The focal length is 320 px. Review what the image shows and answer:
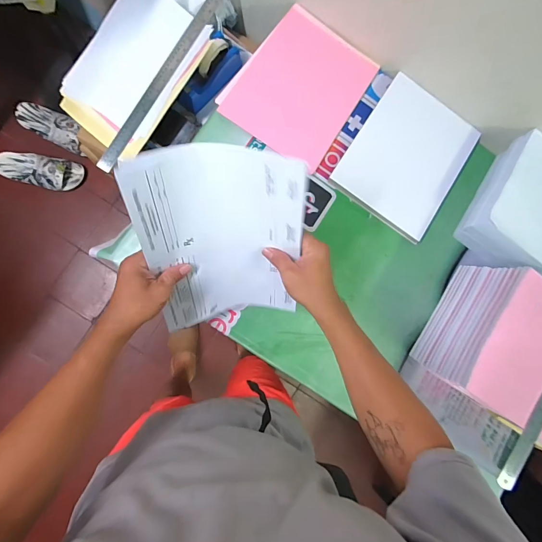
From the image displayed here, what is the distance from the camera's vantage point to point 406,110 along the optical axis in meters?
0.637

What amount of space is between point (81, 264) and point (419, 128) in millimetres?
1199

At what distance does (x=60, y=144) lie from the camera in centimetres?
111.7

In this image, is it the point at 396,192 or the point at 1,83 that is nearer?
the point at 396,192

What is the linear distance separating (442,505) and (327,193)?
1.598 feet

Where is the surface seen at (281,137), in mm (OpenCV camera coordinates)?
(21, -260, 620)

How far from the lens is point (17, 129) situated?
3.709 ft

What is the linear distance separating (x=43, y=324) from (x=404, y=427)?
4.168ft

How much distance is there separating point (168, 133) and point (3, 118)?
903mm

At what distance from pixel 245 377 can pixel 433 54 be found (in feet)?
2.547

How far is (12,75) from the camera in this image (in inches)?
41.48

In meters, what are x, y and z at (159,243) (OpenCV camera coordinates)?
(-0.141, -0.035, 0.405)

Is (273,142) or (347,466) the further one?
(347,466)

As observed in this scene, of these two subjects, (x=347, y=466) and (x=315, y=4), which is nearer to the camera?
(x=315, y=4)

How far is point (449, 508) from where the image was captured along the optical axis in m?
0.286

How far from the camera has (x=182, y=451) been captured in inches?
13.96

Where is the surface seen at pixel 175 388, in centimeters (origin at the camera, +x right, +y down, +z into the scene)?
(-27.9, 34.1, 95.2)

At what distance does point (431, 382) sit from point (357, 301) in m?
0.219

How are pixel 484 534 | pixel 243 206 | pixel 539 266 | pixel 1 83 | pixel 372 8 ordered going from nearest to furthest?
pixel 484 534, pixel 243 206, pixel 539 266, pixel 372 8, pixel 1 83

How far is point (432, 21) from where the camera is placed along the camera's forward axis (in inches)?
25.10

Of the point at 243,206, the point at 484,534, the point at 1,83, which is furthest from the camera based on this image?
the point at 1,83

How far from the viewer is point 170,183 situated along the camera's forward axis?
1.178 ft

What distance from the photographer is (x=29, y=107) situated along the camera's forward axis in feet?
3.687
